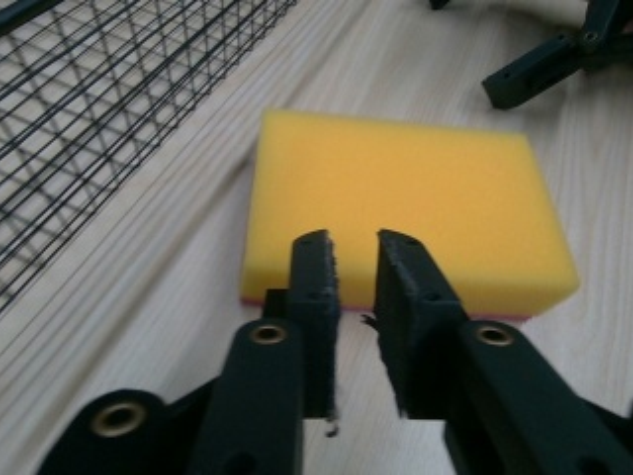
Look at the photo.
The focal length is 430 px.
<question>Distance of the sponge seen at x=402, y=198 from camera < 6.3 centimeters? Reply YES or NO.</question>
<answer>NO</answer>
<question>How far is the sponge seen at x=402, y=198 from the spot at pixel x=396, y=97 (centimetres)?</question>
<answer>My estimate is 9.5 centimeters.</answer>
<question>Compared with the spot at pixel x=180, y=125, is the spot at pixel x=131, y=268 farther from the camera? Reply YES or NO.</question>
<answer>NO</answer>
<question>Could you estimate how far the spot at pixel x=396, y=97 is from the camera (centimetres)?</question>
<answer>That's 22.4 centimeters.</answer>
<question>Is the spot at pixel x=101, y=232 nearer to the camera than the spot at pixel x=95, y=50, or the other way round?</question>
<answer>That's the spot at pixel x=101, y=232.</answer>
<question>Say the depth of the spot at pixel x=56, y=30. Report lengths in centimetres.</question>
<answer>Close to 21.9 centimeters.</answer>
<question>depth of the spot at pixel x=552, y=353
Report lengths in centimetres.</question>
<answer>It's 16.0 centimeters away.</answer>
